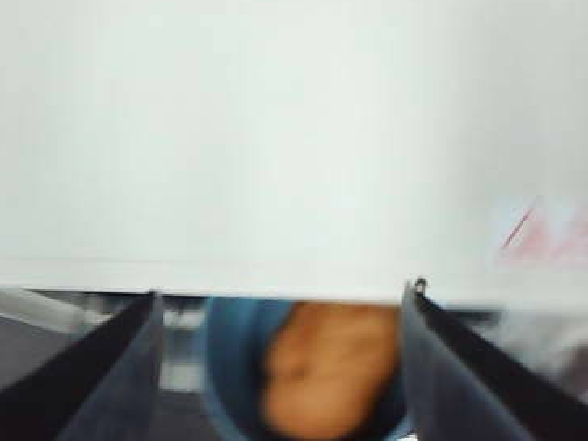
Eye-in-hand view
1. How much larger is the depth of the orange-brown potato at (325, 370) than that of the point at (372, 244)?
Approximately 0.059 m
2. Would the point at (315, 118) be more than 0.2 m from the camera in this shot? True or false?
True
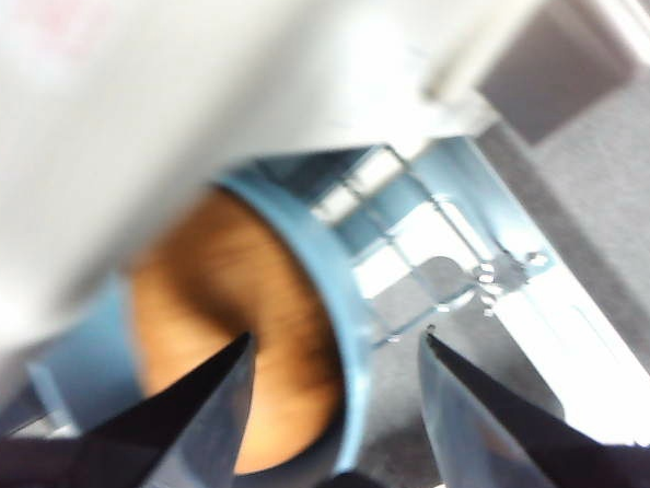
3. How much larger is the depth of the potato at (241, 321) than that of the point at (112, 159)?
Approximately 0.092 m
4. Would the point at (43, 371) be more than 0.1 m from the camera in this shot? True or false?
True
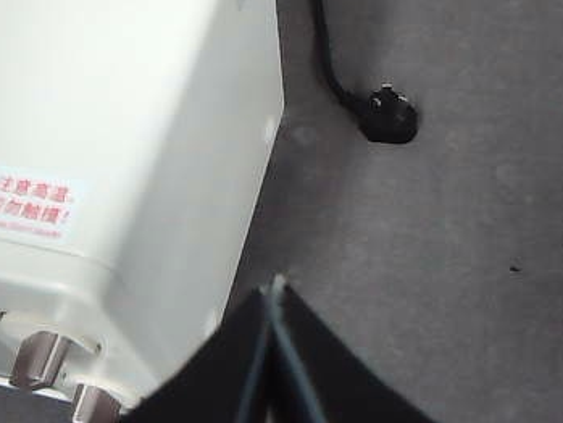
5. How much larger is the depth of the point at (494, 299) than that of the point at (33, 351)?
Approximately 0.168 m
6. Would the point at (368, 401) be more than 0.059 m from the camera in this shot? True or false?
True
